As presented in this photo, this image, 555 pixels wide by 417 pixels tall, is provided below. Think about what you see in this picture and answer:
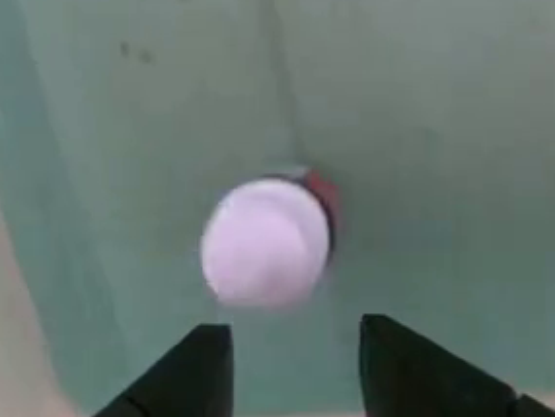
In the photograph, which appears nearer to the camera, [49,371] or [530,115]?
[530,115]

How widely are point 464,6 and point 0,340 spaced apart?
0.114 m

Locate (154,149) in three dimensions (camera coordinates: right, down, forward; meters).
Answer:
(-0.023, -0.011, 0.119)

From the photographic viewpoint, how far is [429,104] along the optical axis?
0.364 ft

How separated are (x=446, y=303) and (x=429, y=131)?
0.107 ft

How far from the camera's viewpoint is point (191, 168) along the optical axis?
119 mm

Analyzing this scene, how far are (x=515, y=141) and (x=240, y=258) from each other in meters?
0.057

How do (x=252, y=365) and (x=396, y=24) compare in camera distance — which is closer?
(x=396, y=24)

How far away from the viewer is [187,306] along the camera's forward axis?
12.7 cm

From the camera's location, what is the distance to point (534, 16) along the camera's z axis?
10.5cm

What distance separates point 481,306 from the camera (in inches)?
4.71

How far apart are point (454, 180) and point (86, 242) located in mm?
72

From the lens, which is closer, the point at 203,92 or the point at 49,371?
the point at 203,92

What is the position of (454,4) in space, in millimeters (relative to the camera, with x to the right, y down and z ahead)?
(29, -33, 106)

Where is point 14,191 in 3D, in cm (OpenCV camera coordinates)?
(-5.3, -0.3, 12.4)

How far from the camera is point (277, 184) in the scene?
0.283 ft

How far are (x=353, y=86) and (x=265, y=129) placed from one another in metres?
0.017

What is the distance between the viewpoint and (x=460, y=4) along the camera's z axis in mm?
106

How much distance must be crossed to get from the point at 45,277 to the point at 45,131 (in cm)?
3.1

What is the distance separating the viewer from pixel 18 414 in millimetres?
139

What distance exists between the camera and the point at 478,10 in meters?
0.106
